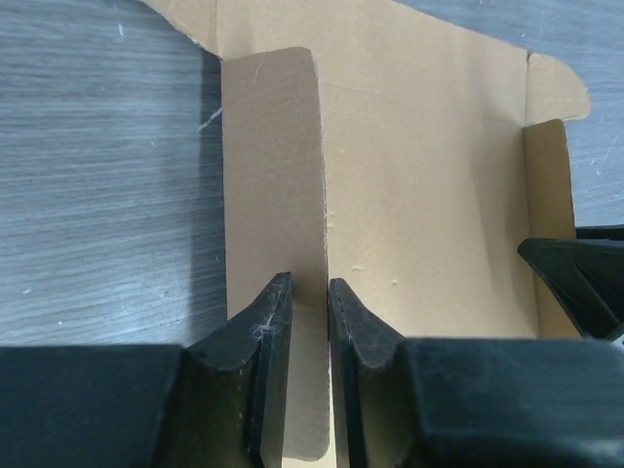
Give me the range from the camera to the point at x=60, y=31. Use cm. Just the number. 16.7
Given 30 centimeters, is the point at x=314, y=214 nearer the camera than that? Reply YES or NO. YES.
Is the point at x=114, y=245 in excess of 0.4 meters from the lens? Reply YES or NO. NO.
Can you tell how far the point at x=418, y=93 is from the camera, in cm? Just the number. 24.7
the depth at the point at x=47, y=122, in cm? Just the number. 17.1
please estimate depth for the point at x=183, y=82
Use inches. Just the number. 7.6
